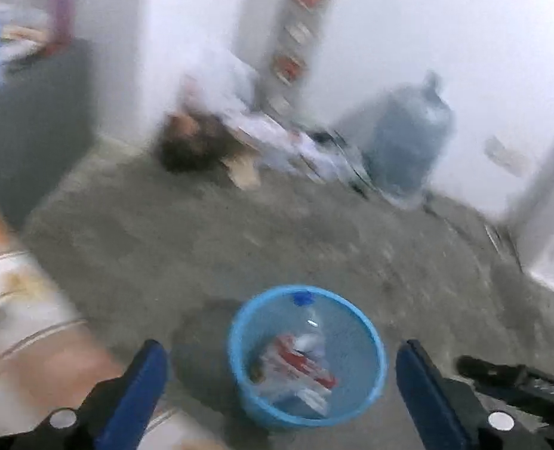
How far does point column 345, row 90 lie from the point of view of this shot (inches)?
53.2 in
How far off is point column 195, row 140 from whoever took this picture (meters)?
1.096 m
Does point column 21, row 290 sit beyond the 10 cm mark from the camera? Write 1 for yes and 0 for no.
1
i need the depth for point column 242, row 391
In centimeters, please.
49.2 cm
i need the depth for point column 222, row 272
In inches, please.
34.5 in
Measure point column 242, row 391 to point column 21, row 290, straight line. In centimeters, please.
35.5 cm
